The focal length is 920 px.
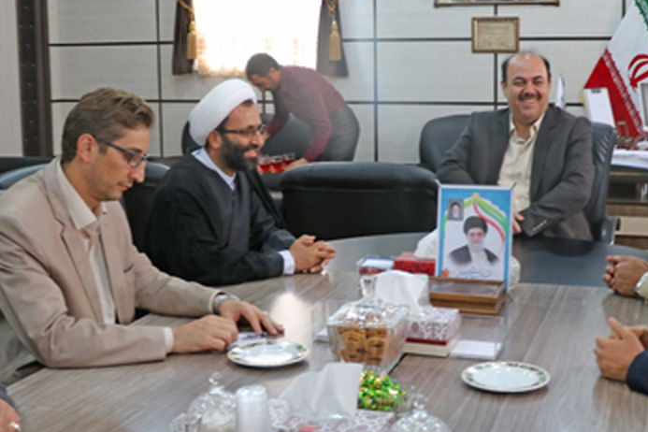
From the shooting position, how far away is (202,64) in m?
7.36

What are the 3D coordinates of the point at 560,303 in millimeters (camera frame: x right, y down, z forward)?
(674, 249, 2605)

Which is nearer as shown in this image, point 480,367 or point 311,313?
point 480,367

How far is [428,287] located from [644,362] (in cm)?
73

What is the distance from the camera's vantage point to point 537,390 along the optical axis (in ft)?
6.32

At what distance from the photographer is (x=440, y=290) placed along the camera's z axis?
2.61 metres

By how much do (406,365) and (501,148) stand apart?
219 cm

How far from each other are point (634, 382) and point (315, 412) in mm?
707

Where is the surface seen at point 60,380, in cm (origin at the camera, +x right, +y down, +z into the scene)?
(-59, 36, 212)

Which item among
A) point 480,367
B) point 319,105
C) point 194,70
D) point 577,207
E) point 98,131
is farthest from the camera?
point 194,70

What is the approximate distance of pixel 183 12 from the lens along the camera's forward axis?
24.0ft

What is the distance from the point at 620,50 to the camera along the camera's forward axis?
248 inches

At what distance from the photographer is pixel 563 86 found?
639 cm

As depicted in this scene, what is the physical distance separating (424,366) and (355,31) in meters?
5.13

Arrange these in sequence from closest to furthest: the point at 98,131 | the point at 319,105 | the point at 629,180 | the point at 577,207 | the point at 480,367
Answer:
the point at 480,367 < the point at 98,131 < the point at 577,207 < the point at 629,180 < the point at 319,105

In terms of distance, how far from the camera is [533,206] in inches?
147

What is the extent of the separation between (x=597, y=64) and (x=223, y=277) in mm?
4268

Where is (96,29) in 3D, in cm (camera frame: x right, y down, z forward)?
(-187, -154, 768)

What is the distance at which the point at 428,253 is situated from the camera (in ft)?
9.27

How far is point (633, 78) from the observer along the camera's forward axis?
6276mm

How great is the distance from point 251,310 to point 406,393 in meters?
0.77

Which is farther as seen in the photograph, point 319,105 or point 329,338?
point 319,105

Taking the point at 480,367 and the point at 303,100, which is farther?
the point at 303,100
